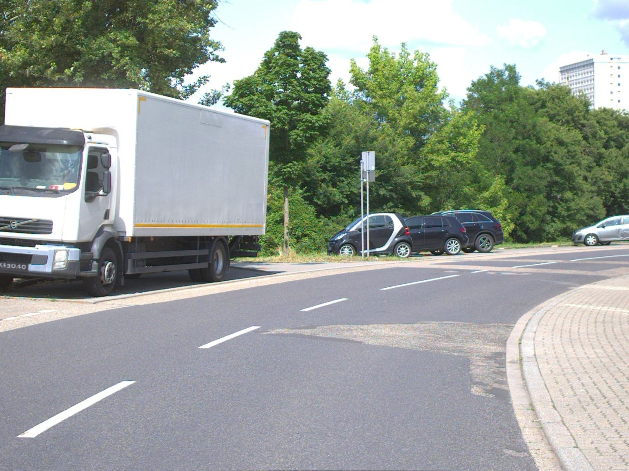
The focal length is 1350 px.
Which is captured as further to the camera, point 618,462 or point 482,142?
point 482,142

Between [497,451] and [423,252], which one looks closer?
[497,451]

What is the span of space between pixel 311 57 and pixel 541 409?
3036 centimetres

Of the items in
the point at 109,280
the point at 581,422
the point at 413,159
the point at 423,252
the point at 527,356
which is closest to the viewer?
the point at 581,422

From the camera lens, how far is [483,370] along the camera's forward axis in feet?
45.3

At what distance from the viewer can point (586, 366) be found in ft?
46.8

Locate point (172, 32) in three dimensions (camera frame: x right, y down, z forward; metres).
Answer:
(-3.03, -4.30, 28.75)

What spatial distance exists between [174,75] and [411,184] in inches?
1344

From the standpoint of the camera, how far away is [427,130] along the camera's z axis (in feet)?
223

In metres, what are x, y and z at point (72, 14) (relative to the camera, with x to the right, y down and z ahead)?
(-5.33, -4.85, 29.74)

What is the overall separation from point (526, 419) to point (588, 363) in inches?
169

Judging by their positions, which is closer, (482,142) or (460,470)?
(460,470)

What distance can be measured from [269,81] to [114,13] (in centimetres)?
1063

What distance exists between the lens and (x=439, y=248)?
4779 centimetres

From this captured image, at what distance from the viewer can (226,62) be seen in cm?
3327

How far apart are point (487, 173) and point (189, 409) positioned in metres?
66.4

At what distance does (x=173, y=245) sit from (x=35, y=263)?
483 cm

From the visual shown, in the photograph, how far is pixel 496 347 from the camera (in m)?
16.5

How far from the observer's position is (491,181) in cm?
7596

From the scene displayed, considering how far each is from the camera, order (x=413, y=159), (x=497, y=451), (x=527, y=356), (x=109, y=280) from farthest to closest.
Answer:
(x=413, y=159) → (x=109, y=280) → (x=527, y=356) → (x=497, y=451)

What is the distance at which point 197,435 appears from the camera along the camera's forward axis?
928 centimetres

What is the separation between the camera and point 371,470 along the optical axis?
821 centimetres

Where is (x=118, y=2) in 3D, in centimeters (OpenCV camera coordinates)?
(-443, -524, 3046)
